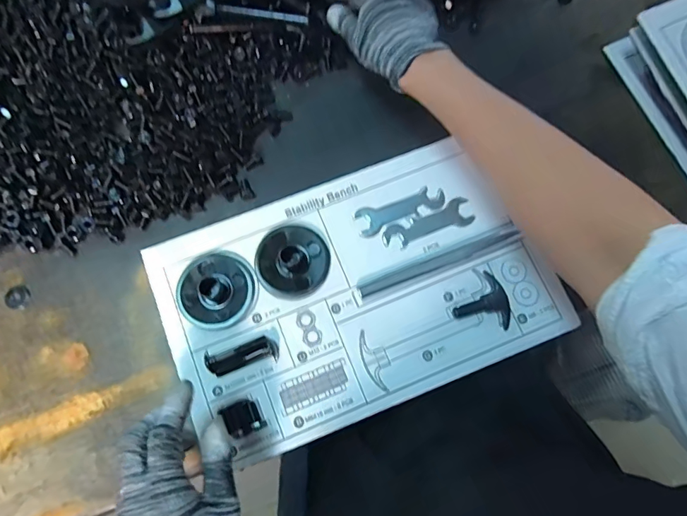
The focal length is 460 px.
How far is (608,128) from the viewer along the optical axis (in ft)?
1.664

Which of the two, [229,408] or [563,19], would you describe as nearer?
[229,408]

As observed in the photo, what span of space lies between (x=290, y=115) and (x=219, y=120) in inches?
2.96

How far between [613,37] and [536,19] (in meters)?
0.088

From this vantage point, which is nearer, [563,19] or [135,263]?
[135,263]

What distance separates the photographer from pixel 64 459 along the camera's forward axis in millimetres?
410

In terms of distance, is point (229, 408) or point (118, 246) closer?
point (229, 408)

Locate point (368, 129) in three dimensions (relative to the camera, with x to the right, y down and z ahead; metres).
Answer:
(0.028, -0.140, 0.499)

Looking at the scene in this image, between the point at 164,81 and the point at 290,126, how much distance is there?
0.134 m

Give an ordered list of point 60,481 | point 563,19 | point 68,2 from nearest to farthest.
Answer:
point 60,481, point 68,2, point 563,19

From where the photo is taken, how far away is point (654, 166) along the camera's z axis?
19.61 inches

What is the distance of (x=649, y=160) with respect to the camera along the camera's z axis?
19.67 inches

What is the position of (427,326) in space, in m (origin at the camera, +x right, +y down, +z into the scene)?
(0.081, 0.067, 0.441)

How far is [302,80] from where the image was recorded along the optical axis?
0.502 meters

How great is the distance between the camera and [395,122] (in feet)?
1.629

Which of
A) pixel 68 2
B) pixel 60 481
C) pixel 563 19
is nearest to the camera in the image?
pixel 60 481

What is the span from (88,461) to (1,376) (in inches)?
4.62

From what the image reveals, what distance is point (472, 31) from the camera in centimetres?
52.4

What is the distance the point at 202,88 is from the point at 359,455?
0.411 m

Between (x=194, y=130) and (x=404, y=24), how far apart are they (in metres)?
0.225

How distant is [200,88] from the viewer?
18.83 inches

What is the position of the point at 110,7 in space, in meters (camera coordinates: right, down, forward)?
(-0.227, -0.244, 0.446)

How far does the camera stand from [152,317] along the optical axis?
43.7cm
